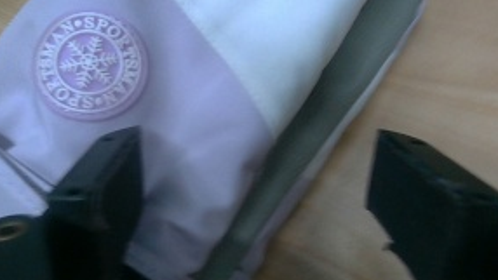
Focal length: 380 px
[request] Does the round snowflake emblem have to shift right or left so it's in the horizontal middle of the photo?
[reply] right
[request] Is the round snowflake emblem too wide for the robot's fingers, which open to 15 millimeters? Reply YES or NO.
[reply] YES
